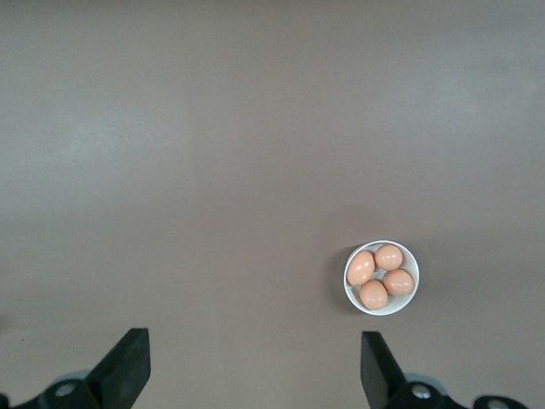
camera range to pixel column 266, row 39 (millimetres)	565
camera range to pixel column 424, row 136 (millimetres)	581
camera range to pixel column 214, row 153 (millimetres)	580
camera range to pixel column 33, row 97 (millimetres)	568
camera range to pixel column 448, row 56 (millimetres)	571
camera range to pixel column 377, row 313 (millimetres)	563
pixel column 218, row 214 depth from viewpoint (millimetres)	588
